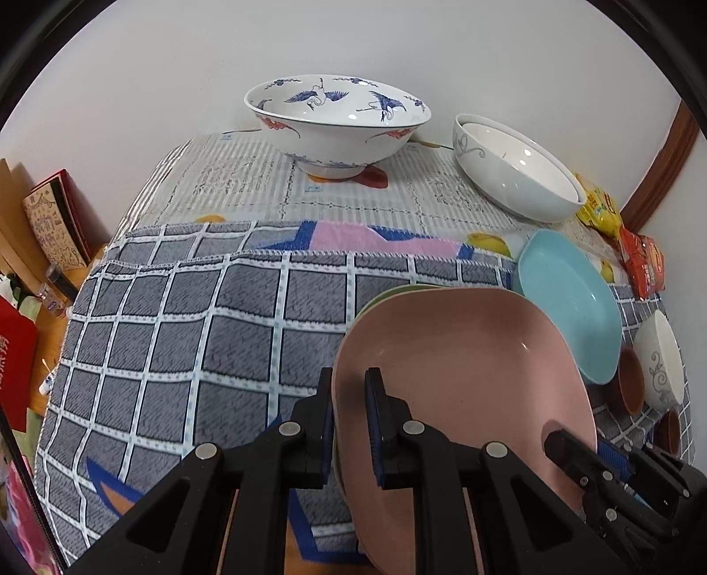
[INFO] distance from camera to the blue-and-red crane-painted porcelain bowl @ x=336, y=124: 16.0 cm
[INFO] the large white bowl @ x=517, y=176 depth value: 20.3 cm
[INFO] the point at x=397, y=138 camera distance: 19.1 cm
